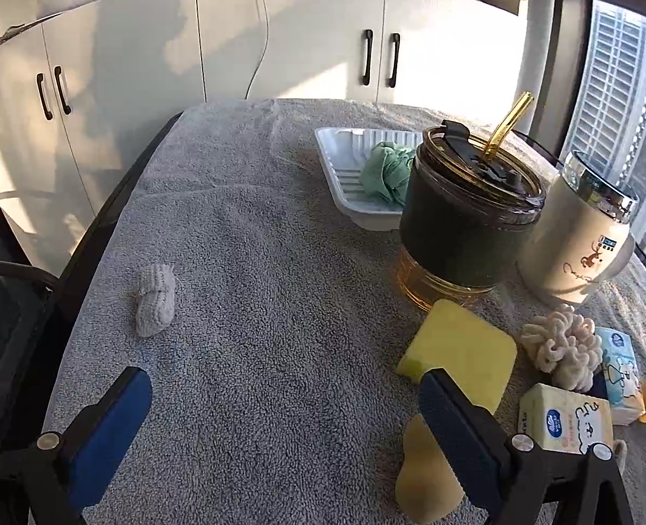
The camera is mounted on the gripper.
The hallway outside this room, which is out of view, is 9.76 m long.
How far from the camera would you say the square yellow sponge located at [458, 354] is in millimeters? 175
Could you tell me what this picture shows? A robot gripper reaches over a table covered with a grey towel, which holds cups, sponges, a white tray, small packs and other little items near a window.
So how far away from us is the rounded yellow sponge located at [420, 482] in this picture in millimeters? 119
How far is the towel-covered bench located at [265, 279] from me, looking through this camera in millimeters? 238
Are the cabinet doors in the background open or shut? They are shut.
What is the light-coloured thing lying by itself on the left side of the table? It is a small, white, ribbed piece of fabric.
Judging from the image, how far is the rounded yellow sponge located at [420, 482] from the green cloth located at [388, 171] in millimeters? 257
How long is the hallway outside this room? 9.76 m
